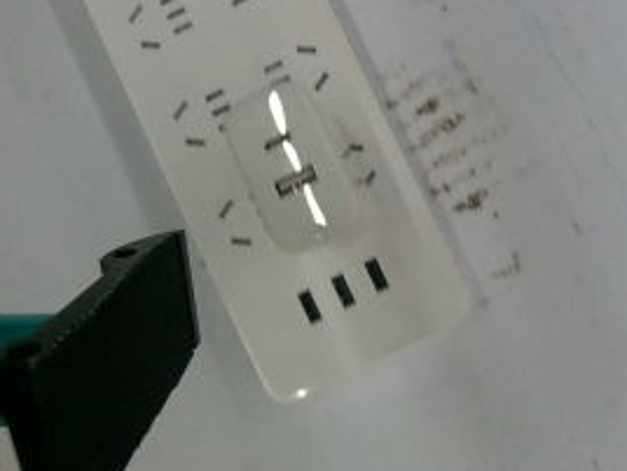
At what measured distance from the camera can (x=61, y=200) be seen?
0.240m

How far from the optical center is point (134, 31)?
204mm

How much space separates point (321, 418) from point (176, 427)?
63mm

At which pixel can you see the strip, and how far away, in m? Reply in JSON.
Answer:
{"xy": [272, 148], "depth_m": 0.195}

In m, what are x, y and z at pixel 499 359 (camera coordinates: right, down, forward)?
(0.080, 0.054, 0.213)

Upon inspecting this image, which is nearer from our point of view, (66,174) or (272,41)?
(272,41)

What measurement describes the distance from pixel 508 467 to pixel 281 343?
0.114 m

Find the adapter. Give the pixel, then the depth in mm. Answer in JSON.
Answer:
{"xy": [295, 172], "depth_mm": 195}

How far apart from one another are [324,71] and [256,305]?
0.305 ft

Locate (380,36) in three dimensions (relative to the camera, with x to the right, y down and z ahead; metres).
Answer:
(0.029, -0.088, 0.219)

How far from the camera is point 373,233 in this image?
19.2cm

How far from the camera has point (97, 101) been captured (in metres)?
0.237

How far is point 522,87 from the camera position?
0.692 feet

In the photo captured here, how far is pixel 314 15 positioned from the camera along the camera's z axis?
0.194 m

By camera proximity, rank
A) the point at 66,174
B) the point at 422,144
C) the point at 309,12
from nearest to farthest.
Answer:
the point at 309,12 → the point at 422,144 → the point at 66,174

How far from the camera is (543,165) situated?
0.210 m

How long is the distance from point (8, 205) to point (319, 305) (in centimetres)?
15.0

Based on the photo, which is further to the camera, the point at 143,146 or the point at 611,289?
the point at 143,146

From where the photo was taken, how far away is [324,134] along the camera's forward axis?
0.194 m
